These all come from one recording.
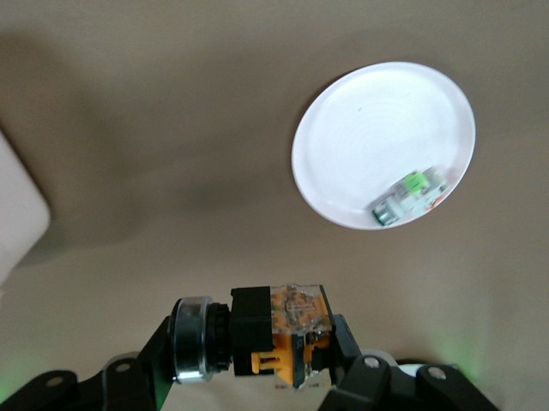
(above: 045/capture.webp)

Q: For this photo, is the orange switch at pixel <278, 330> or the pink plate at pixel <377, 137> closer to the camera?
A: The orange switch.
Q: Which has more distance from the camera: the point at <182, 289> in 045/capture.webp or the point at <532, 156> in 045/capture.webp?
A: The point at <182, 289> in 045/capture.webp.
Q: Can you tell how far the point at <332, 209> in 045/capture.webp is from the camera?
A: About 39.0 centimetres.
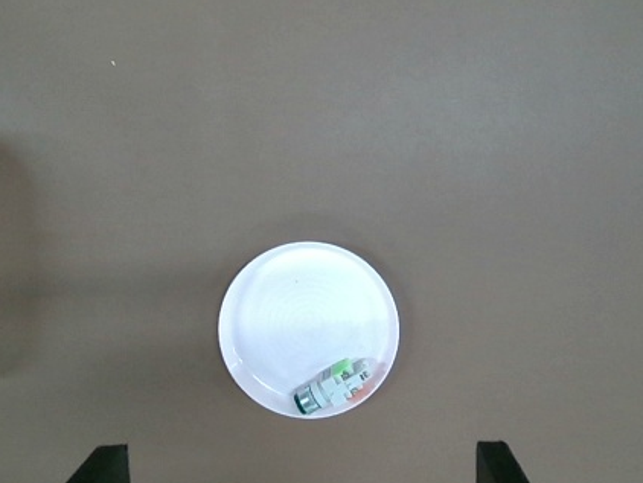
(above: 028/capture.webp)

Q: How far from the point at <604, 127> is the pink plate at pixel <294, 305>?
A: About 36.4 centimetres.
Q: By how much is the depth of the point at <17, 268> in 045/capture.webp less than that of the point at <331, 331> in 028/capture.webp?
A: 13.6 centimetres.
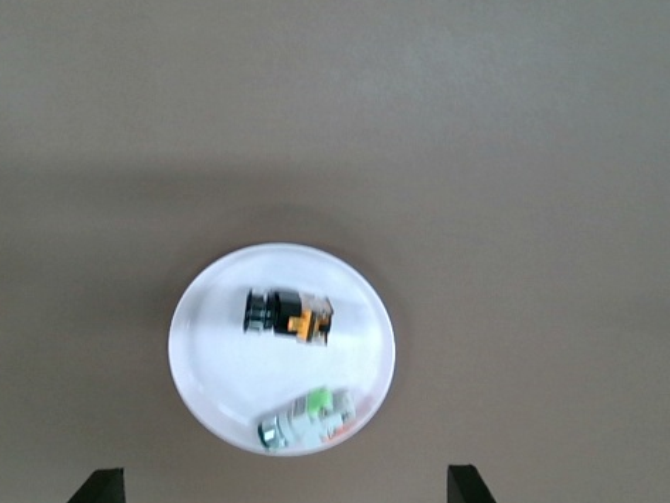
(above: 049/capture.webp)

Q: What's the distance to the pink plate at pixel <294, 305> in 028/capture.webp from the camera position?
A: About 61.4 centimetres.
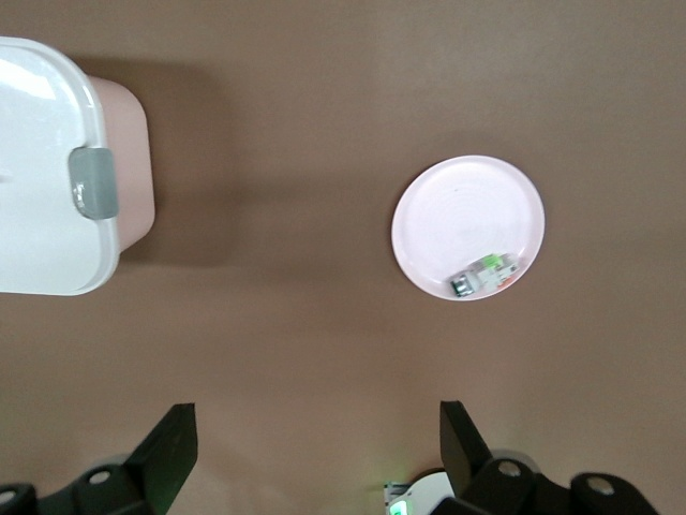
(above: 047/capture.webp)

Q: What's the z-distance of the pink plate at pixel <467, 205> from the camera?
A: About 51.5 centimetres.
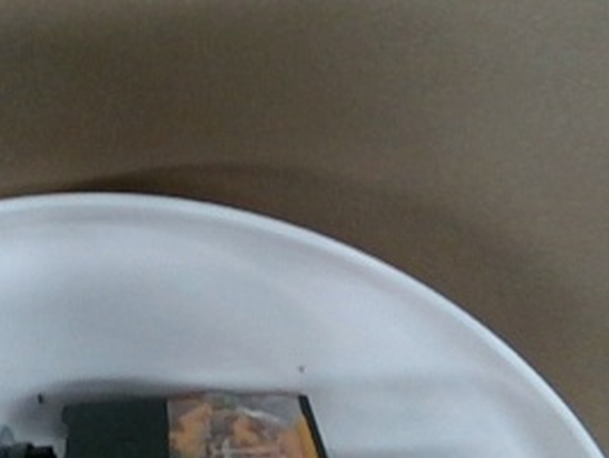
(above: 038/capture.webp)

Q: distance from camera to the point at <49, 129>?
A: About 14.7 centimetres.
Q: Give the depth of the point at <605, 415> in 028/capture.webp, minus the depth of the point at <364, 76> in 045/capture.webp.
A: 30.5 centimetres.
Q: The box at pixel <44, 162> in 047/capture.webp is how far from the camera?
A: About 38.0 centimetres.
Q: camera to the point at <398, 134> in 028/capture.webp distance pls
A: About 59.5 centimetres.
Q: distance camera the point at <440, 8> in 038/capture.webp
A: About 14.4 centimetres.
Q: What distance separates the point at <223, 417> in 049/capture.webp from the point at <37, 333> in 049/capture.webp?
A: About 17.3 centimetres.
